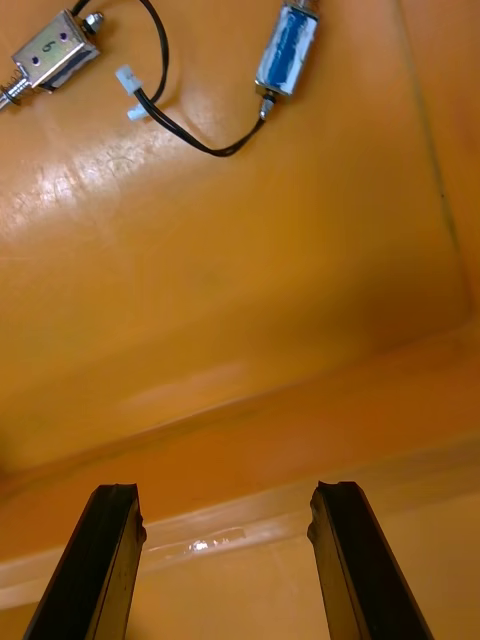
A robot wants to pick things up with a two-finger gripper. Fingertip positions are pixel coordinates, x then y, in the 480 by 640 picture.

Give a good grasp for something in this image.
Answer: [[138, 137], [190, 91]]

